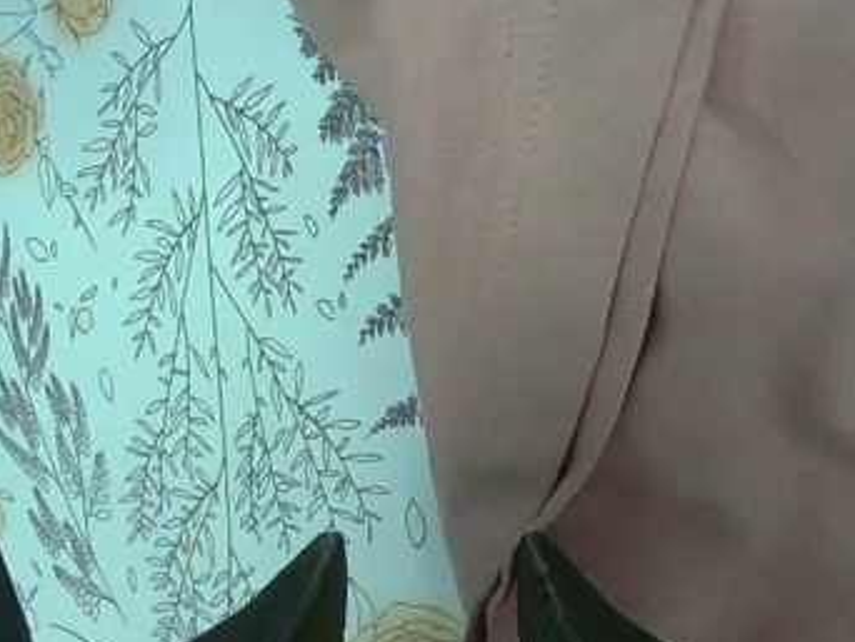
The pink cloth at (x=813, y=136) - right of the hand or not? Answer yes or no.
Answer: yes
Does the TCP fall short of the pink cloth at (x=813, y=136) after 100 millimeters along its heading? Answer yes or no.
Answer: no
